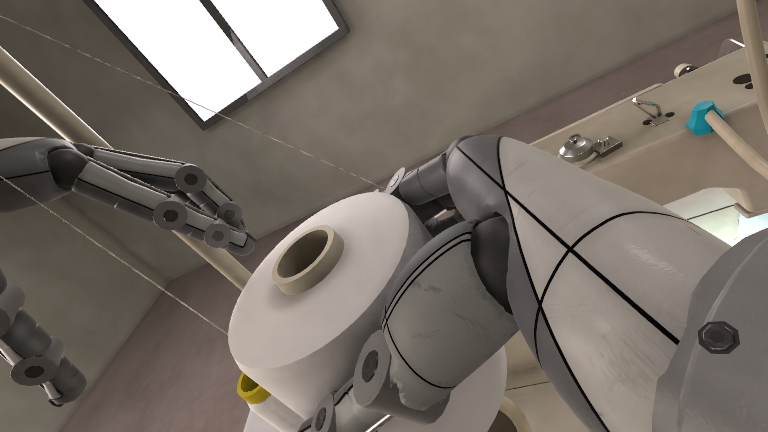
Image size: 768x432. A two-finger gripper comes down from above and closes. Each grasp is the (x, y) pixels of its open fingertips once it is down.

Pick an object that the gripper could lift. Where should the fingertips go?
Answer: [[262, 308], [356, 219]]

